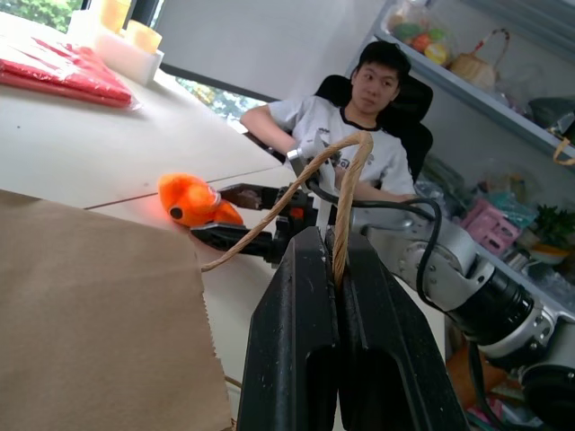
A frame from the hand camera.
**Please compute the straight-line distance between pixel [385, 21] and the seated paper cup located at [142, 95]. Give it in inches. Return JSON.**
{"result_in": null}

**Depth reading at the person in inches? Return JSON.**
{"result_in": 45}

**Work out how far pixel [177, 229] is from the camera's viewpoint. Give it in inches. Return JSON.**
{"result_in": 14}

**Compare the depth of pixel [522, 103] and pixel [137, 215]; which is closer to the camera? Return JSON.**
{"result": "pixel [137, 215]"}

